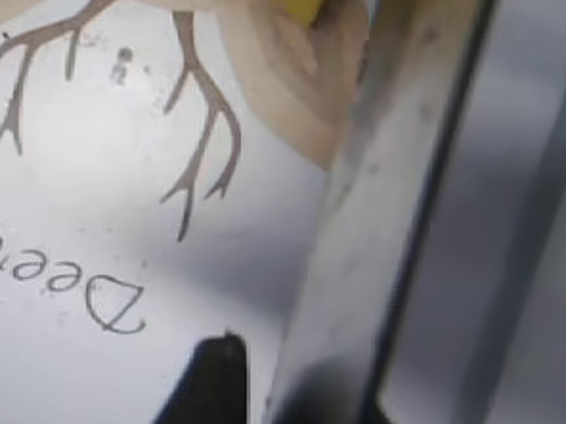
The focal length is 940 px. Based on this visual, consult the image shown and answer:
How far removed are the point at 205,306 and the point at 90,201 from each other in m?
0.040

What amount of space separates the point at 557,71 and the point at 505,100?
14mm

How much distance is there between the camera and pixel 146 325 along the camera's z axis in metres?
0.244

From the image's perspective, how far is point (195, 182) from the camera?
0.238 meters

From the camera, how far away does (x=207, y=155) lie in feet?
0.778

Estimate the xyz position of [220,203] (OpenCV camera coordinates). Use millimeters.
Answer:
(-16, -2, 239)

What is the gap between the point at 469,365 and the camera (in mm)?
247

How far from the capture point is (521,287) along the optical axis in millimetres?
246

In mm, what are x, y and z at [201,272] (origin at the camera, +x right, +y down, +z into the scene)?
(-21, 15, 242)

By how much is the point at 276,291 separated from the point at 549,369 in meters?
0.074

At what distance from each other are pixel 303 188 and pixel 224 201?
2.0 cm

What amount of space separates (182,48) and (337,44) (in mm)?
39

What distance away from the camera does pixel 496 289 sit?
244 millimetres

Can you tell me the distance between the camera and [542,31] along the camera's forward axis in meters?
0.234

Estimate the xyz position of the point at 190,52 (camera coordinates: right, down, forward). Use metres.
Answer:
(-0.023, -0.040, 0.233)

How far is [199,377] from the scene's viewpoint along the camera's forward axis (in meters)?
0.107

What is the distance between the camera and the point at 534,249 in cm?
24.5
